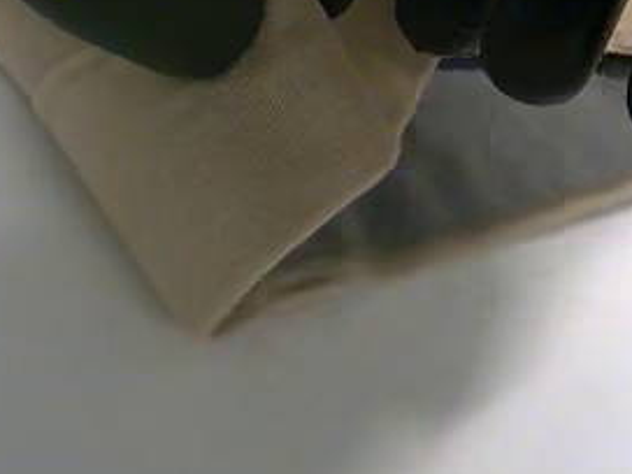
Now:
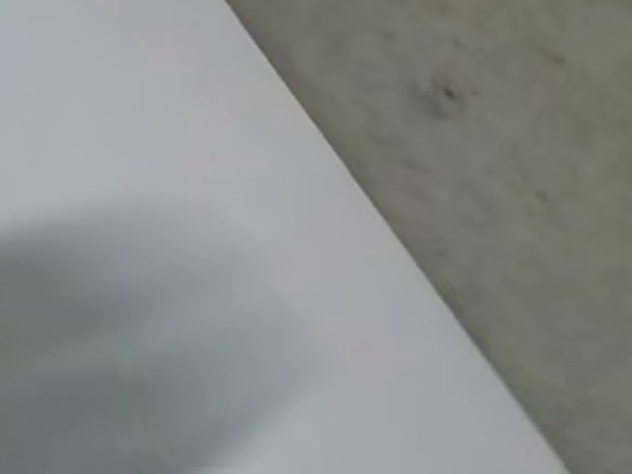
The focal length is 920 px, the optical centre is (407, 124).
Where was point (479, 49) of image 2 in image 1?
out of view
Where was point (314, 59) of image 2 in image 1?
out of view
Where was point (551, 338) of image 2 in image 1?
out of view
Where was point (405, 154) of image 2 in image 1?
out of view
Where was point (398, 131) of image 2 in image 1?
out of view
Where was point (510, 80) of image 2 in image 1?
out of view
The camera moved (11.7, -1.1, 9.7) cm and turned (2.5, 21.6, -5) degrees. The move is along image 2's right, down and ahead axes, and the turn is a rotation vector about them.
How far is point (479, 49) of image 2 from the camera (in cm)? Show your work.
Same point in image 1: out of view, so can't triangulate
Estimated depth ≈ 53.7 cm
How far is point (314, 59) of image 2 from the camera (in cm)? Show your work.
Same point in image 1: out of view, so can't triangulate
Estimated depth ≈ 56.6 cm
